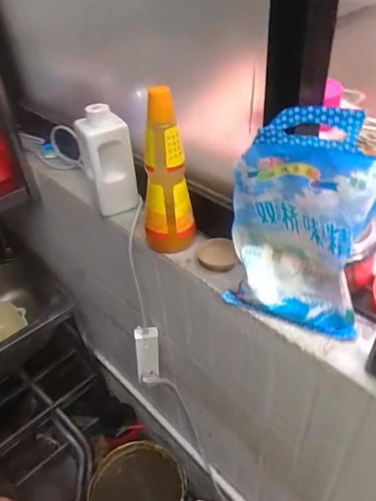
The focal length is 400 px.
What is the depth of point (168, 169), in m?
0.627
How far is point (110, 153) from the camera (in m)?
0.743
